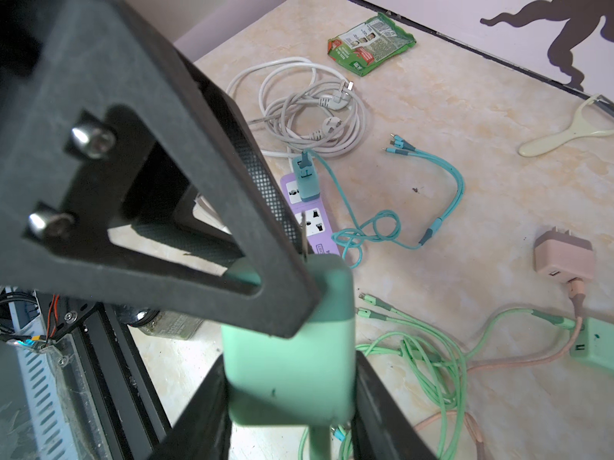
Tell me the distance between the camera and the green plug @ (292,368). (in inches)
Somewhere near 3.0in.
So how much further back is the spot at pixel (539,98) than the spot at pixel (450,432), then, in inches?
Around 6.0in deeper.
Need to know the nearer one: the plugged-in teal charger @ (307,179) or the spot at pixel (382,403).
The spot at pixel (382,403).
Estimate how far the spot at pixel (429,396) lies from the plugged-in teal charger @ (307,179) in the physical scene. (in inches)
My estimate is 9.8in.
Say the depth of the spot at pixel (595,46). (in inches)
16.0in, roughly.
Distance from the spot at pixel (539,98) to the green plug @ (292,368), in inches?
21.8in
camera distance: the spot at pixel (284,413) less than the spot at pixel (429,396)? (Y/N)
Y
